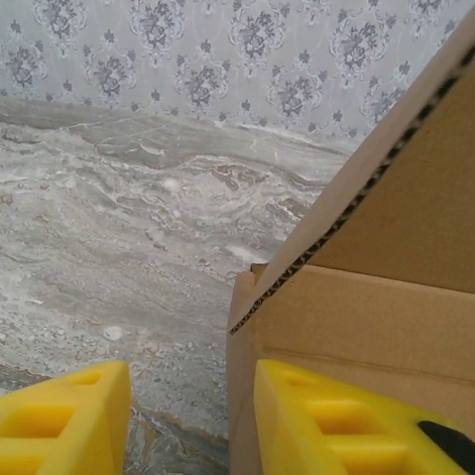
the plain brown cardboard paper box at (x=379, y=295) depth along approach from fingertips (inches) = 3
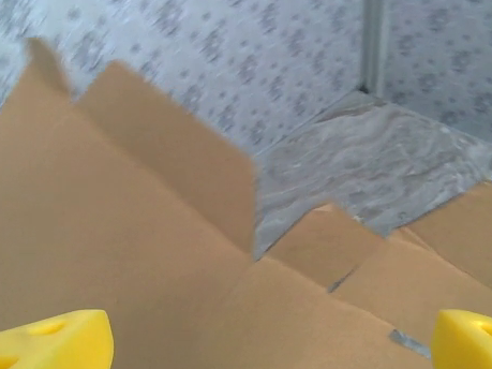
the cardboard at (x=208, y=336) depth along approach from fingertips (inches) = 4
